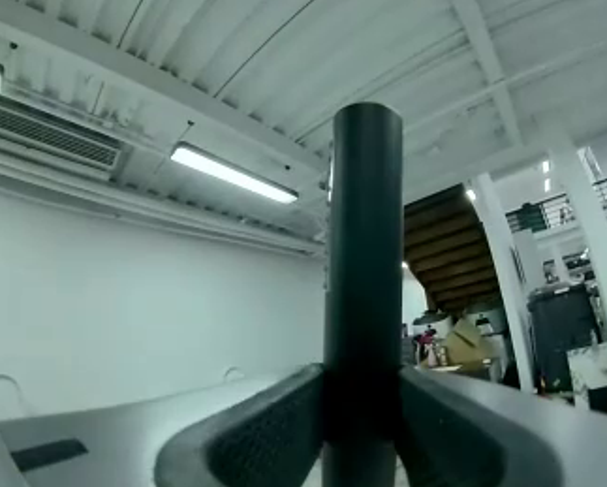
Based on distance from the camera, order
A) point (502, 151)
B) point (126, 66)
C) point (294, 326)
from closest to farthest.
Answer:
point (126, 66)
point (502, 151)
point (294, 326)

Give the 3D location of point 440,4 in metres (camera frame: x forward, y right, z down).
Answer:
(1.163, 0.709, -1.353)

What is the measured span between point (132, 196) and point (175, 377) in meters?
1.753

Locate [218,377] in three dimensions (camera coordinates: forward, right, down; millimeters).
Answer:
(2966, -949, 1437)

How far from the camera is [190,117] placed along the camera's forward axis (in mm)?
1809

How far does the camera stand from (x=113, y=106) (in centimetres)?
182.3

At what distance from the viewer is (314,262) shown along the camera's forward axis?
456.2 cm

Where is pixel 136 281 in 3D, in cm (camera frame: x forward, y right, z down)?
(270.4, -166.2, 37.3)

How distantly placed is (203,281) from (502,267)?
10.373 feet

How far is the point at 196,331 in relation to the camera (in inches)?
117.03

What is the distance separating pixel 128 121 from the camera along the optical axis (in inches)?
78.34

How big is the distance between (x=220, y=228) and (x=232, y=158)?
2.757 ft

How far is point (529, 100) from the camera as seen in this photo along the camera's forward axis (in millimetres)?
1728

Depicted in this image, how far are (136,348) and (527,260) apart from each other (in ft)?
14.509

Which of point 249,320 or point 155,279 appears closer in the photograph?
point 155,279

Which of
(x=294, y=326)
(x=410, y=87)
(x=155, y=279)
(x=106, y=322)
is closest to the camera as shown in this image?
(x=410, y=87)

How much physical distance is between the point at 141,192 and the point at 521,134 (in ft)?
13.024

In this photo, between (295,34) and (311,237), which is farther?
(311,237)

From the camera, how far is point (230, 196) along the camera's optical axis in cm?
323.1

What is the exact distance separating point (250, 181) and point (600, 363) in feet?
9.309

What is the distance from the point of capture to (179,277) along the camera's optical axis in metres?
3.028

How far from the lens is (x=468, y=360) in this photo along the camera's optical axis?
6.825 ft
